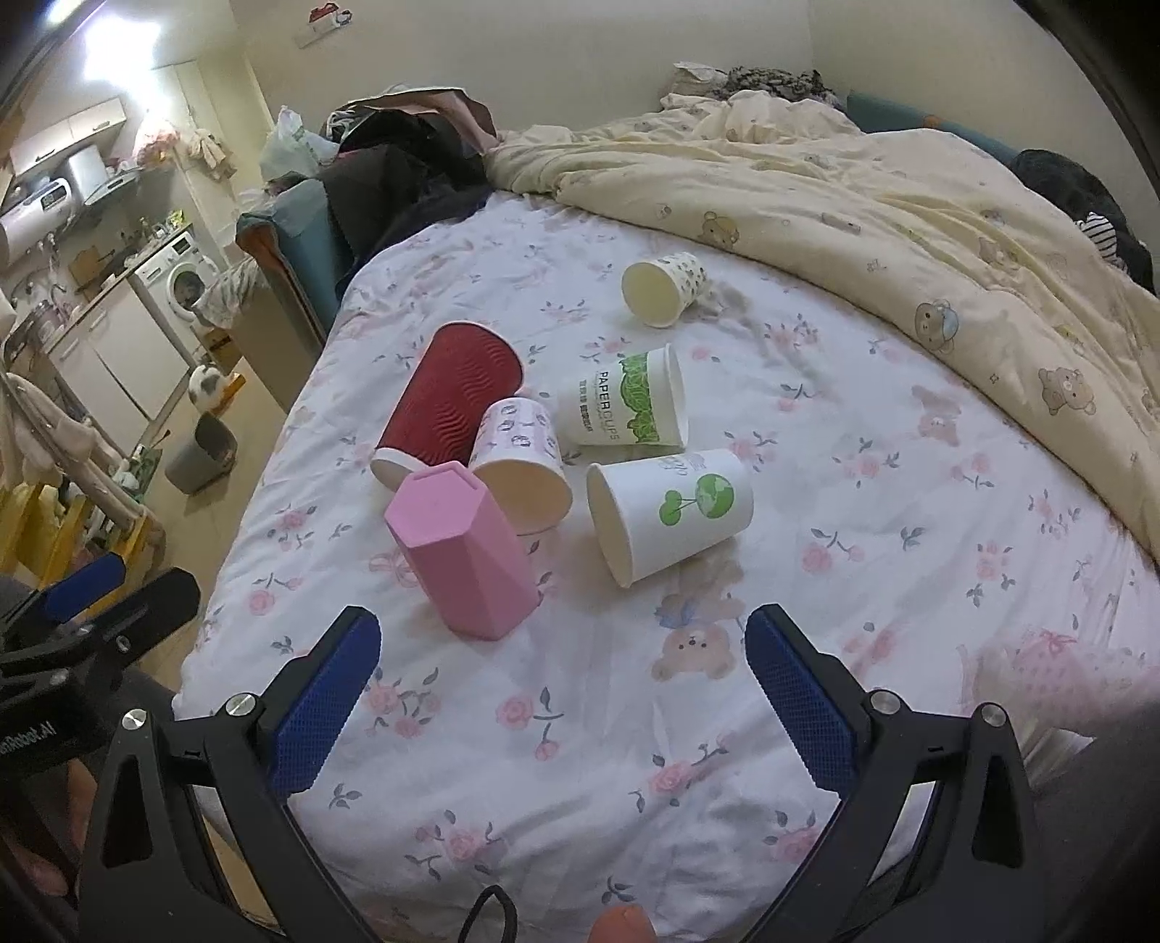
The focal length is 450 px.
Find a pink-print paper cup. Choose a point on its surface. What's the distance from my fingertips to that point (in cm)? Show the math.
Where the fingertips would meet: pixel (566, 605), depth ≈ 12.9 cm
Pink-print paper cup: pixel (519, 450), depth ≈ 25.9 cm
Forward = object depth - fingertip depth = 25.9 - 12.9 = 13.0 cm
Right of the fingertips ≈ -2.6 cm
Down from the fingertips ≈ -5.5 cm
Total distance = sqrt(forward^2 + right^2 + down^2) = sqrt(13.0^2 + (-2.6)^2 + (-5.5)^2) = 14.4 cm
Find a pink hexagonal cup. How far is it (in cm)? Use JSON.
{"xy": [465, 548], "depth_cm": 19.7}
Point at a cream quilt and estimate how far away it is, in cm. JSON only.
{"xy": [871, 182], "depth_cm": 48.0}
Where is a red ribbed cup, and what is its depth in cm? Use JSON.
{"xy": [450, 407], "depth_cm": 30.5}
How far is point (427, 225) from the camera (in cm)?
74.1
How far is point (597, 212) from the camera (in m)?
0.632
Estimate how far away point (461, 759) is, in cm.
20.1
